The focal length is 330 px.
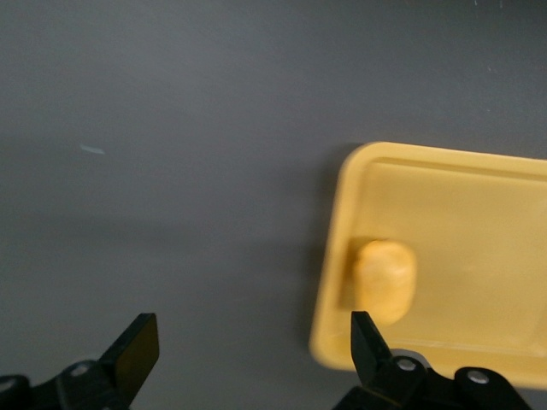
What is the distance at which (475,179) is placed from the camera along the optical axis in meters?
0.339

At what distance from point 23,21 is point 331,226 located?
356 millimetres

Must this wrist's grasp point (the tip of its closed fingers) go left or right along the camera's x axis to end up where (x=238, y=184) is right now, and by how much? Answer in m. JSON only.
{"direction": "left", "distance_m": 0.029}

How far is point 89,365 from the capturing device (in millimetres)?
108

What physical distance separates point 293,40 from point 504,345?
0.427m

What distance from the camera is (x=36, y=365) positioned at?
0.432 m

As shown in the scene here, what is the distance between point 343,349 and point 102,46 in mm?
410

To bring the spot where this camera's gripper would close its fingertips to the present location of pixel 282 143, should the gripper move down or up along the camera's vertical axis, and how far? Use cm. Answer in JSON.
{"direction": "up", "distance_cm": 12.9}

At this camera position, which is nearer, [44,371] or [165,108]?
[165,108]

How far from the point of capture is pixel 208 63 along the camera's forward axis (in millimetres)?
313

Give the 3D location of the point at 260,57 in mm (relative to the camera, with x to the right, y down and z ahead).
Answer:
(-15, -142, 311)

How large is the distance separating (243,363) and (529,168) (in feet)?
1.284

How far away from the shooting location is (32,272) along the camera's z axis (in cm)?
38.9

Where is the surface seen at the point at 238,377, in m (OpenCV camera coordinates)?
(-0.050, 0.220, 0.430)

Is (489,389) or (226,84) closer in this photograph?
(489,389)

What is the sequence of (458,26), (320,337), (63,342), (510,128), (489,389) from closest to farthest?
(489,389)
(458,26)
(510,128)
(320,337)
(63,342)

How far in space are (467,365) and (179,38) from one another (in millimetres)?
478

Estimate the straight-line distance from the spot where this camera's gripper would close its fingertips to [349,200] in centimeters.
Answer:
20.1

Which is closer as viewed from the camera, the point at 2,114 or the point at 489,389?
the point at 489,389

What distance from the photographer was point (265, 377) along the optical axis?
0.430 m

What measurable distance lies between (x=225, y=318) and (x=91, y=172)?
0.735 feet

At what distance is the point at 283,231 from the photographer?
1.196 ft

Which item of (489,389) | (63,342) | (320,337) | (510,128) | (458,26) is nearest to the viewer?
(489,389)

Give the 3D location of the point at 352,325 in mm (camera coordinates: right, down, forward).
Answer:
(33, 51, 144)

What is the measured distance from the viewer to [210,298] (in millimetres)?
394

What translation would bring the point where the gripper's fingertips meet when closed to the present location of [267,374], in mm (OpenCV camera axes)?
(-1, 153, 263)

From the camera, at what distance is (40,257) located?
1.254ft
